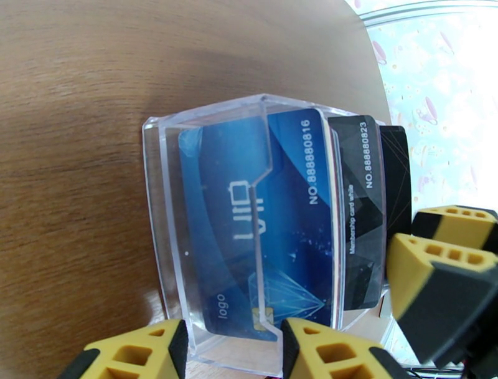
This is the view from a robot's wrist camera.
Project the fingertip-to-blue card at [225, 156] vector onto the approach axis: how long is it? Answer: ~2.1 cm
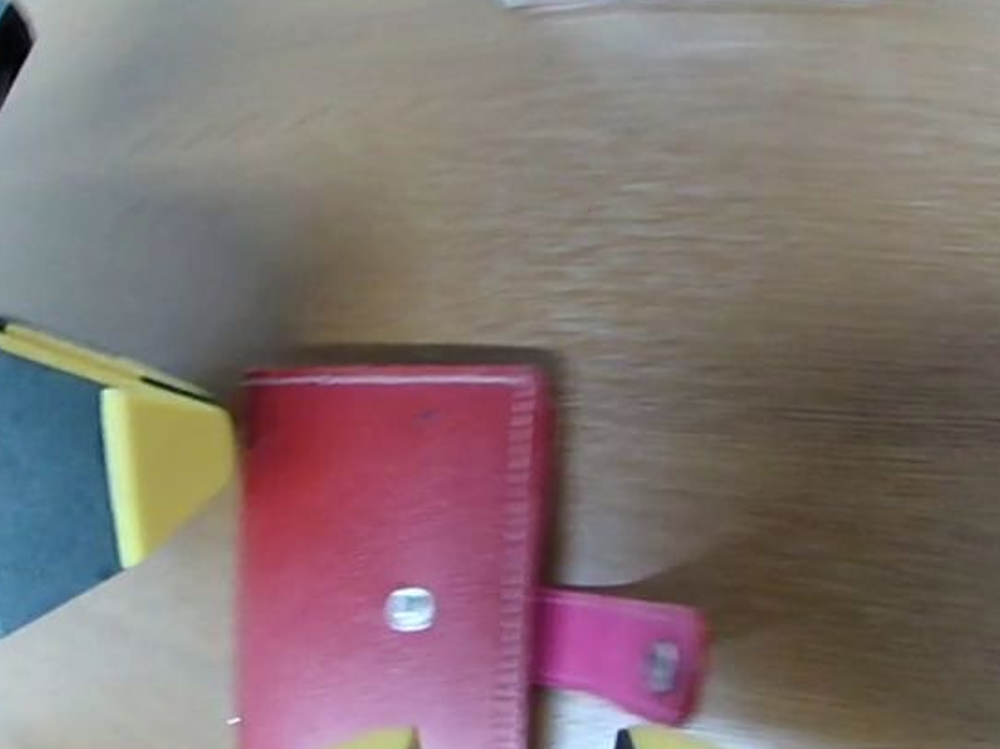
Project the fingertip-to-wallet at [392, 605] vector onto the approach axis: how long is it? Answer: ~6.4 cm
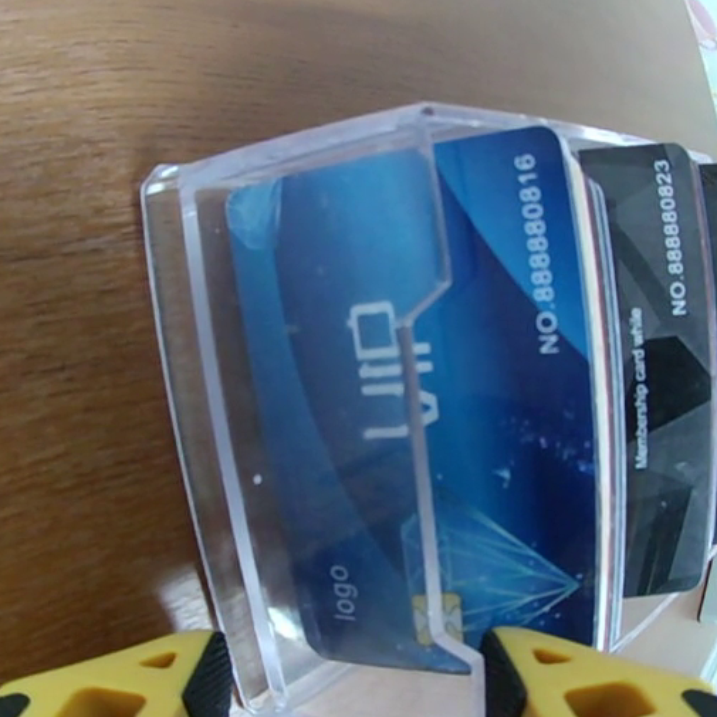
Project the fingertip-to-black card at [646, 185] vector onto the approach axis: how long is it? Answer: ~2.9 cm
